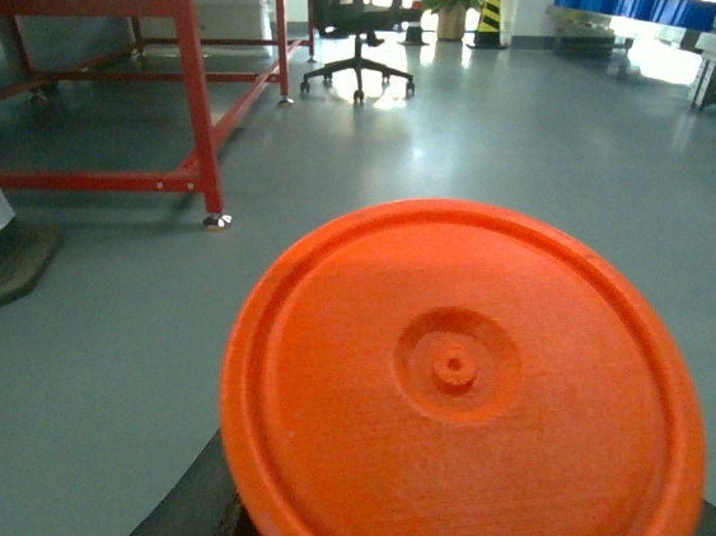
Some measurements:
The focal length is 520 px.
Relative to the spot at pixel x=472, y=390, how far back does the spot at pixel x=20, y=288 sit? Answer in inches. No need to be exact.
42 inches

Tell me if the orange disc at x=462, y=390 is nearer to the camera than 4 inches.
yes

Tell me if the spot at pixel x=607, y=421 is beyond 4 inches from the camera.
no

